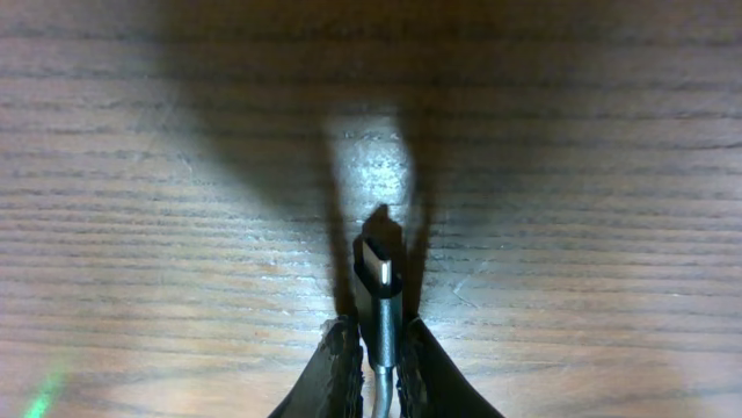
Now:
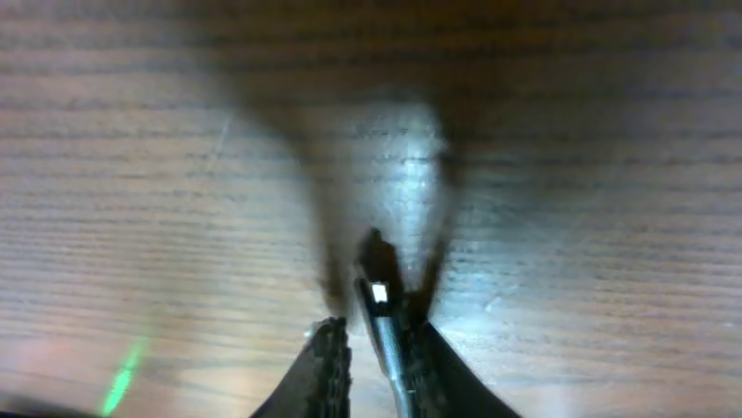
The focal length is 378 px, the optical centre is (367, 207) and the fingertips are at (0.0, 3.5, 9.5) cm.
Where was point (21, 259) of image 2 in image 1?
out of view
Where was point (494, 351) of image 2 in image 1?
[460, 339]
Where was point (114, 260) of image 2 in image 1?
[34, 245]
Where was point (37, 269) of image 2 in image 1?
out of view
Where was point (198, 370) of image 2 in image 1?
[132, 386]
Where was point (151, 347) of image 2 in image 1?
[75, 360]
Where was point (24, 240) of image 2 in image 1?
out of view
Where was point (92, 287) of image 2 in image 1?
[3, 283]
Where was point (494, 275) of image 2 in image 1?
[466, 250]
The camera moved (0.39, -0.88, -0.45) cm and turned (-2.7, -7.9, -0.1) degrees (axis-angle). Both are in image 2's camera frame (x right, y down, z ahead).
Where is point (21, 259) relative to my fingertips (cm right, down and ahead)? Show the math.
In image 1: out of view, so can't triangulate
Depth by eye ≈ 9.4 cm
Right of the camera = (x - centre x) × depth / focal length = (21 - 367) × 9.4 / 378 = -8.6 cm
Down from the camera = (y - centre y) × depth / focal length = (259 - 207) × 9.4 / 378 = 1.3 cm
Offset = (right, down, depth) - fingertips = (-8.6, 1.3, 9.4) - (0.0, 3.5, 9.5) = (-8.6, -2.2, -0.1) cm
Would the fingertips close on that exact spot? no
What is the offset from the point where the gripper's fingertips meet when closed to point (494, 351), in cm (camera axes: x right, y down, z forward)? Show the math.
In image 1: (460, 339)
Lens distortion: small
Corrected for the turn = (460, 339) rotated by (2.7, 7.9, 0.1) degrees = (515, 325)
Parallax in y = 325 - 351 = -26 px
Pixels from centre = 325 - 207 = 118 px
Depth = (focal length × move down - pixels from centre × move ahead) / parallax = (378 × (-0.88) - 118 × (-0.45)) / (-26) = (-332.64 - (-53.1)) / (-26) = -279.54 / (-26) = 10.8 cm
Right of the camera = (x - centre x) × depth / focal length = (494 - 367) × 10.8 / 378 = 3.6 cm
Down from the camera = (y - centre y) × depth / focal length = (351 - 207) × 10.8 / 378 = 4.1 cm
Offset = (right, down, depth) - fingertips = (3.6, 4.1, 10.8) - (0.0, 3.5, 9.5) = (3.6, 0.6, 1.3) cm
Would the fingertips close on that exact spot? maybe
